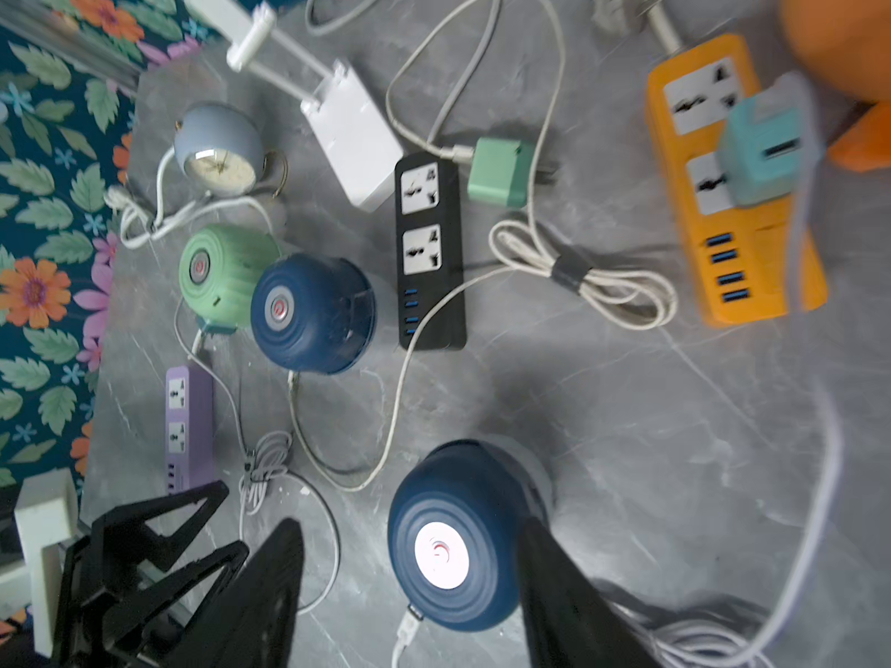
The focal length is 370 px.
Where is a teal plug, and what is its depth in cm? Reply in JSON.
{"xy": [757, 156], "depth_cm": 17.9}
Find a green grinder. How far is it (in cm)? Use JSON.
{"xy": [226, 258], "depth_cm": 31.4}
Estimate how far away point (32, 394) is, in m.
0.611
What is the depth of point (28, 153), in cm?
58.1
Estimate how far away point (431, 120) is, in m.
0.352
